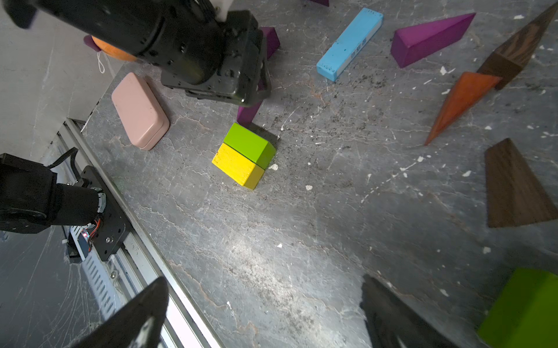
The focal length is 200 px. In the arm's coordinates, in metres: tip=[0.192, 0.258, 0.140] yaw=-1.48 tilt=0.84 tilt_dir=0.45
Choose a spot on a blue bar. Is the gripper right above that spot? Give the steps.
Blue bar: pixel (350, 44)
Going straight down, the gripper lands at: (314, 261)
Error right in the picture ≈ 0.064 m
Error up in the picture ≈ 0.233 m
Picture right, in the arm's axes = (cos(yaw), sin(yaw)) = (cos(-1.48), sin(-1.48)) = (0.091, -0.996)
Picture up, in the arm's axes = (-sin(yaw), cos(yaw)) = (0.996, 0.091)
Move = error right · picture right + error up · picture up = 0.064 · (0.091, -0.996) + 0.233 · (0.996, 0.091) = (0.238, -0.043) m
Goal = tip + move = (0.192, 0.258) + (0.238, -0.043) = (0.430, 0.215) m
Length of the move = √(0.238² + (-0.043)²) = 0.242 m
Lined up (within 0.02 m)? 0.242 ≥ 0.02, so no
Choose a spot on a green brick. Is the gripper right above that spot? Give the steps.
Green brick: pixel (248, 144)
Going straight down, the gripper lands at: (314, 261)
Error right in the picture ≈ -0.067 m
Error up in the picture ≈ 0.126 m
Picture right, in the arm's axes = (cos(yaw), sin(yaw)) = (cos(-1.48), sin(-1.48)) = (0.091, -0.996)
Picture up, in the arm's axes = (-sin(yaw), cos(yaw)) = (0.996, 0.091)
Move = error right · picture right + error up · picture up = -0.067 · (0.091, -0.996) + 0.126 · (0.996, 0.091) = (0.119, 0.078) m
Goal = tip + move = (0.192, 0.258) + (0.119, 0.078) = (0.311, 0.336) m
Length of the move = √(0.119² + 0.078²) = 0.142 m
Lined up (within 0.02 m)? 0.142 ≥ 0.02, so no
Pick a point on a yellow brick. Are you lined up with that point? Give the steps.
Yellow brick: pixel (237, 165)
Going straight down, the gripper lands at: (314, 261)
Error right in the picture ≈ -0.081 m
Error up in the picture ≈ 0.102 m
Picture right, in the arm's axes = (cos(yaw), sin(yaw)) = (cos(-1.48), sin(-1.48)) = (0.091, -0.996)
Picture up, in the arm's axes = (-sin(yaw), cos(yaw)) = (0.996, 0.091)
Move = error right · picture right + error up · picture up = -0.081 · (0.091, -0.996) + 0.102 · (0.996, 0.091) = (0.094, 0.090) m
Goal = tip + move = (0.192, 0.258) + (0.094, 0.090) = (0.286, 0.348) m
Length of the move = √(0.094² + 0.090²) = 0.130 m
Lined up (within 0.02 m)? 0.130 ≥ 0.02, so no
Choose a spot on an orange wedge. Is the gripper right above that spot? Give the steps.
Orange wedge: pixel (461, 102)
Going straight down, the gripper lands at: (314, 261)
Error right in the picture ≈ 0.141 m
Error up in the picture ≈ 0.127 m
Picture right, in the arm's axes = (cos(yaw), sin(yaw)) = (cos(-1.48), sin(-1.48)) = (0.091, -0.996)
Picture up, in the arm's axes = (-sin(yaw), cos(yaw)) = (0.996, 0.091)
Move = error right · picture right + error up · picture up = 0.141 · (0.091, -0.996) + 0.127 · (0.996, 0.091) = (0.139, -0.129) m
Goal = tip + move = (0.192, 0.258) + (0.139, -0.129) = (0.331, 0.129) m
Length of the move = √(0.139² + (-0.129)²) = 0.190 m
Lined up (within 0.02 m)? 0.190 ≥ 0.02, so no
